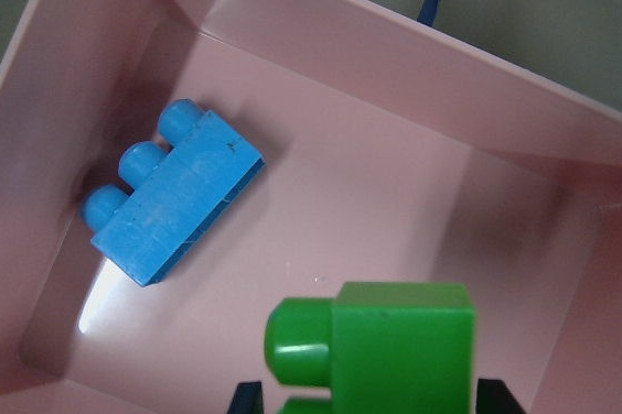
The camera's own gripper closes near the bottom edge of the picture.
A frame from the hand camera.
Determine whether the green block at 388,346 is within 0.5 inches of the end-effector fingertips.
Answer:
no
